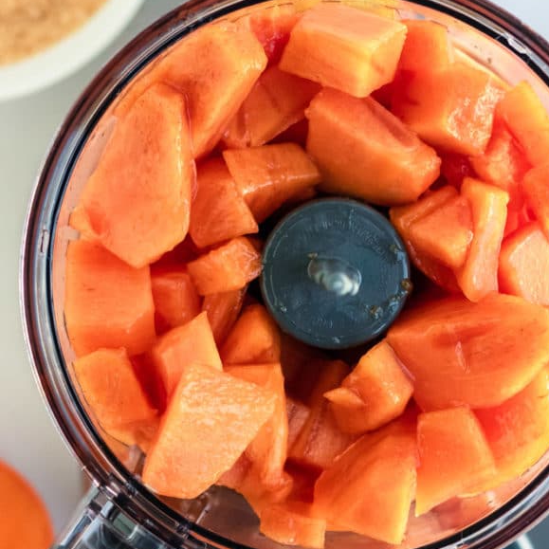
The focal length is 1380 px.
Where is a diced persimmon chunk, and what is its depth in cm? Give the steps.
Location: (143, 180)
Edge pixels: (125, 260), (162, 83)
Size in the image = √((162 − 125)² + (260 − 83)²) = 181 px
Actual size ≈ 3.8 cm
Distance = focal length × actual size ÷ size in the image = 1380 × 3.8 ÷ 181 = 29.0 cm
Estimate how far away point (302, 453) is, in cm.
30.6
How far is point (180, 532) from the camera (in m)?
0.313
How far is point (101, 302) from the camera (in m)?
0.295
